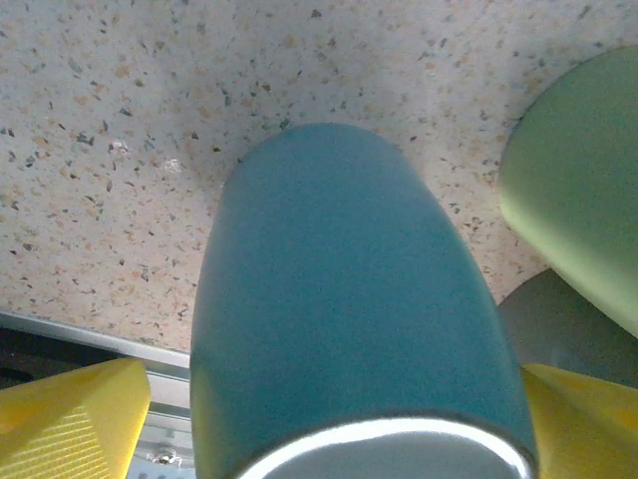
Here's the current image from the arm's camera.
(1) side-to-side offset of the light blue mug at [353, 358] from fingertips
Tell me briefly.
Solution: Close to 5 mm to the right.
